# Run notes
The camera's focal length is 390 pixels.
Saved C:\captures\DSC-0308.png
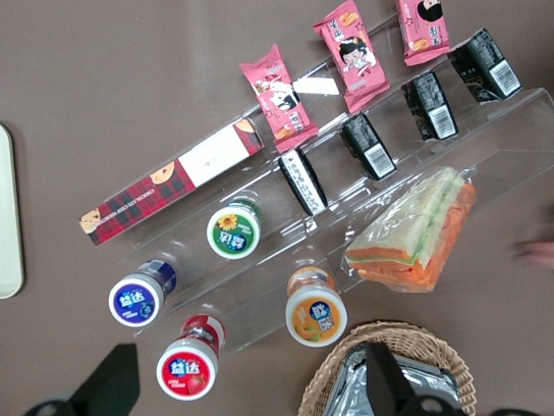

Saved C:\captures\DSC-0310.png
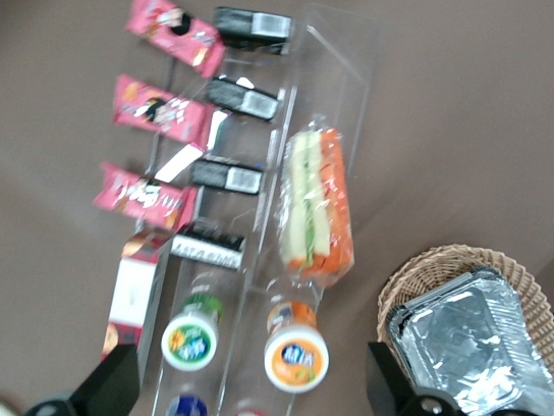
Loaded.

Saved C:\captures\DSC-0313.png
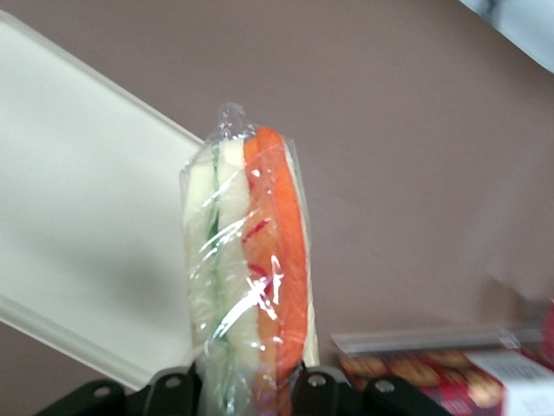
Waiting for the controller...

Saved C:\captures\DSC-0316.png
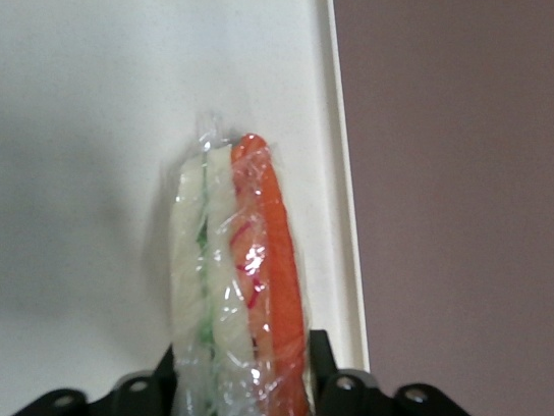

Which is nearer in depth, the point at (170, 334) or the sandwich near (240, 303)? the sandwich near (240, 303)
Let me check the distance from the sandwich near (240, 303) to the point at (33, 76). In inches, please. 5.4 inches
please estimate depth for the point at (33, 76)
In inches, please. 6.8 inches
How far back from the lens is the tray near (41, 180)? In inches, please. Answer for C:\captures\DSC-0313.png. 16.3 inches
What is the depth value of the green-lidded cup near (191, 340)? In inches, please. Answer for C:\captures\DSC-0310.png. 15.3 inches
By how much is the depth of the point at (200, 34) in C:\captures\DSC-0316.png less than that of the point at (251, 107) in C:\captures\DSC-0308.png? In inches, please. 14.0 inches
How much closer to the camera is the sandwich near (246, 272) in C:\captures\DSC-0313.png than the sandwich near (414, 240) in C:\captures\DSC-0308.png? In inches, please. 7.3 inches
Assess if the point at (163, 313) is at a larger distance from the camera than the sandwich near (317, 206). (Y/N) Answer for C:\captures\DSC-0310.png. Y
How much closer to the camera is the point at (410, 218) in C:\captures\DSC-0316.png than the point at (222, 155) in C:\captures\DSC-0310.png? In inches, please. 11.4 inches
